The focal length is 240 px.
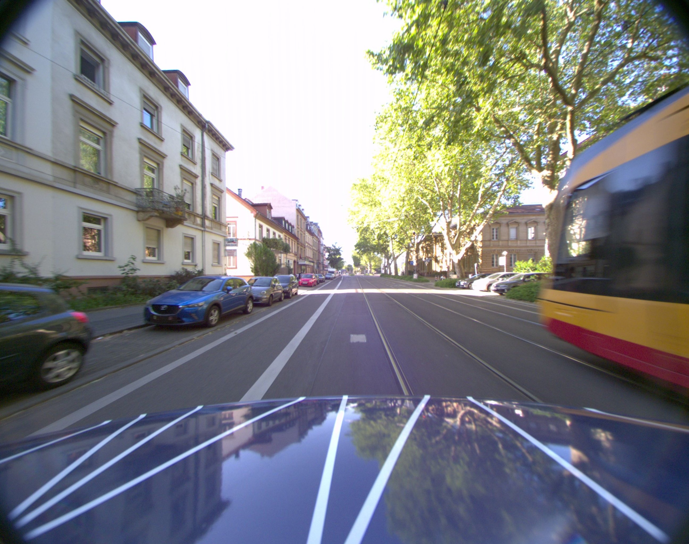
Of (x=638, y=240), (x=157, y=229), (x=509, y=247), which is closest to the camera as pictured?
(x=638, y=240)

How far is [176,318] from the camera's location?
635 centimetres

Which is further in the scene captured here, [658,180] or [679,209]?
[658,180]

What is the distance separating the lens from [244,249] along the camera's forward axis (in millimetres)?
26728

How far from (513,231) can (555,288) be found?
31118 millimetres

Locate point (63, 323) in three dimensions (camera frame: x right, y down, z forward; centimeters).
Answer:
(-420, 72, 360)

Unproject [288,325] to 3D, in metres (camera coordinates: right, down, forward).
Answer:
(-1.89, 1.68, 7.96)

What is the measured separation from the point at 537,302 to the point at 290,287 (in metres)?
13.9

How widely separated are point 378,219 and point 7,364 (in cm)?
3759

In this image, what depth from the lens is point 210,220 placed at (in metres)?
17.8

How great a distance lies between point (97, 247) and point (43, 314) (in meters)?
9.89

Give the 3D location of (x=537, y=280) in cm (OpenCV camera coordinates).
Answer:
(1080, 33, 1364)

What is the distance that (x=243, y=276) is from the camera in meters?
26.7

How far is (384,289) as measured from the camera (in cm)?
2162

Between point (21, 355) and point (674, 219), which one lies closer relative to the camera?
point (674, 219)

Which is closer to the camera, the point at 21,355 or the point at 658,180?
the point at 658,180

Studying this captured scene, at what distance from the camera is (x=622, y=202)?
9.85 ft

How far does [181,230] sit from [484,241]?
39873mm

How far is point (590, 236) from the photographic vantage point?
1741 centimetres

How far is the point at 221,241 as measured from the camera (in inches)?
769

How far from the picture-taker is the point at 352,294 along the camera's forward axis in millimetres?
17305

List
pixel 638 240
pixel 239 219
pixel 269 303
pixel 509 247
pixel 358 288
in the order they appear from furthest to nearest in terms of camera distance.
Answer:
1. pixel 509 247
2. pixel 239 219
3. pixel 358 288
4. pixel 269 303
5. pixel 638 240

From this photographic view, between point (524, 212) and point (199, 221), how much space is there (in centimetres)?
4340
